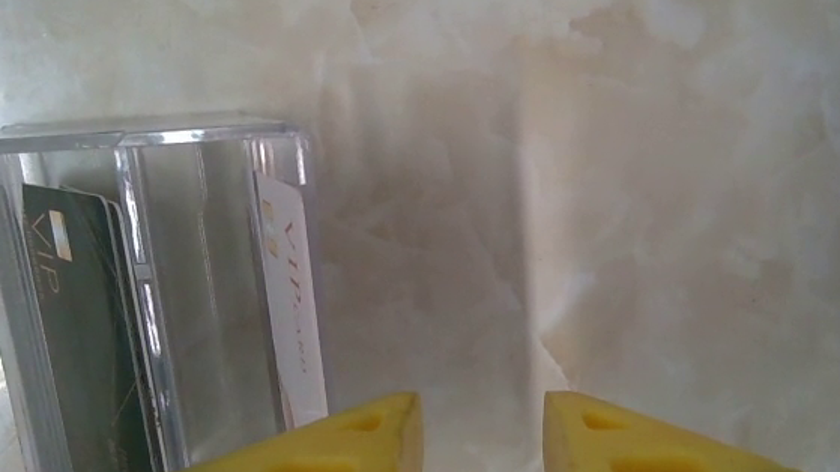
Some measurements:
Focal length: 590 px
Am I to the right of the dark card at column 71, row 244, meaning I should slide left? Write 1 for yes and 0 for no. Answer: 1
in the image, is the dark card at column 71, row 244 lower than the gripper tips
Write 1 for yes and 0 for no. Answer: 0.
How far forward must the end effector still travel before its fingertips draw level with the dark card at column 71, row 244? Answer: I'd say 37 millimetres.
